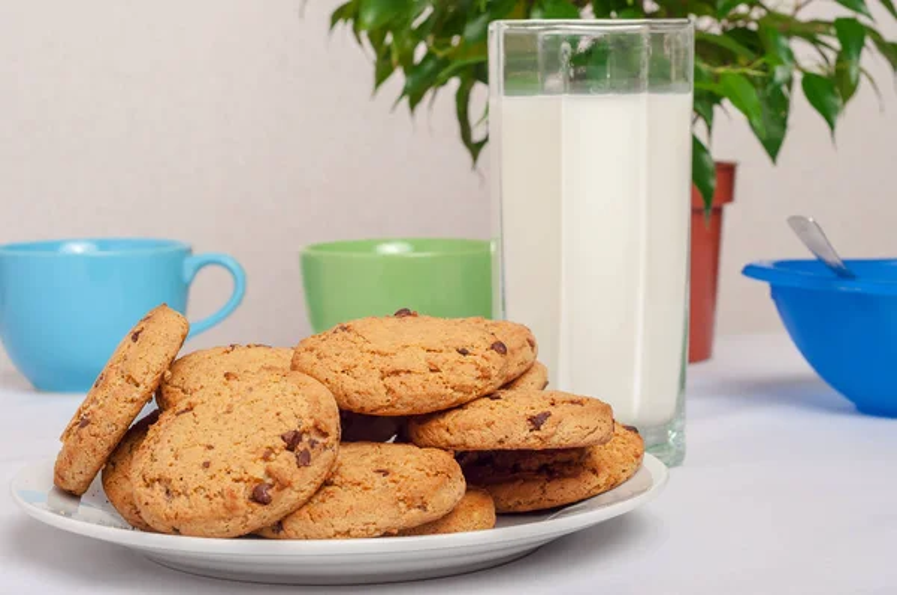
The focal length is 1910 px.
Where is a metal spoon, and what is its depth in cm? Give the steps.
Location: (820, 245)
Endpoints: (794, 216), (851, 278)
Size in pixels = sqrt((851 - 794)**2 + (278 - 216)**2) = 84 px
True size ~ 3.6 cm
Distance = focal length * true size / size in pixels = 1910 * 3.6 / 84 = 81.9 cm
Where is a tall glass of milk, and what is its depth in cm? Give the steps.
Location: (597, 208)
Endpoints: (576, 23), (651, 450)
Size in pixels = sqrt((651 - 576)**2 + (450 - 23)**2) = 434 px
True size ~ 16.1 cm
Distance = focal length * true size / size in pixels = 1910 * 16.1 / 434 = 70.9 cm
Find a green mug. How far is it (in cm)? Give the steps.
Location: (396, 278)
Endpoints: (302, 283), (491, 274)
Size in pixels = sqrt((491 - 302)**2 + (283 - 274)**2) = 189 px
True size ~ 8.4 cm
Distance = focal length * true size / size in pixels = 1910 * 8.4 / 189 = 84.9 cm
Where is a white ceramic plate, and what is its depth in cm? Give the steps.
Location: (331, 553)
Endpoints: (12, 495), (649, 500)
Size in pixels = sqrt((649 - 12)**2 + (500 - 495)**2) = 637 px
True size ~ 19.2 cm
Distance = focal length * true size / size in pixels = 1910 * 19.2 / 637 = 57.6 cm
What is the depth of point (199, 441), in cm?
58.0
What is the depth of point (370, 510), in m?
0.570
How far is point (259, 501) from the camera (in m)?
0.561
